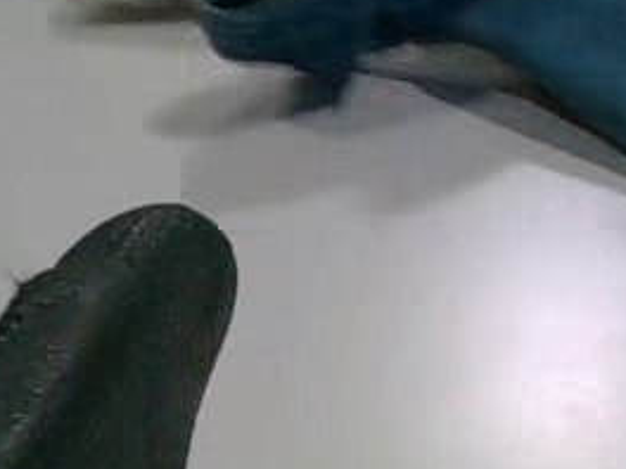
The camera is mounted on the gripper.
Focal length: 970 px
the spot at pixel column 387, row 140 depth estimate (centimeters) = 41.2
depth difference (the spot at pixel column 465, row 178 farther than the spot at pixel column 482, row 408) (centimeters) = 10.3
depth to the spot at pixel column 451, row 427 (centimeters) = 27.2
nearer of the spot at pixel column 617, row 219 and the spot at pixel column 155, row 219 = spot at pixel column 155, row 219
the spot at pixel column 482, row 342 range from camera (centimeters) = 29.9
